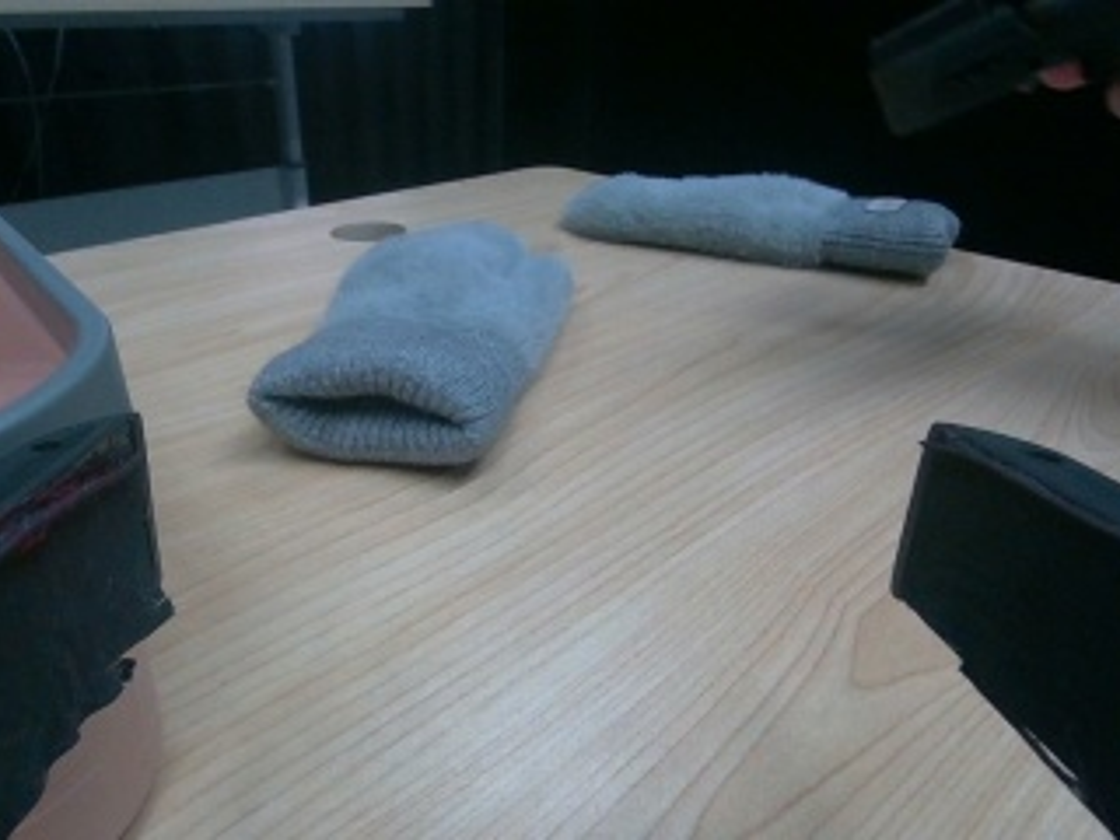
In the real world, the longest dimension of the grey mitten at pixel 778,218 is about 8.2 in.
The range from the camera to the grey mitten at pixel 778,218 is 16.7 in.
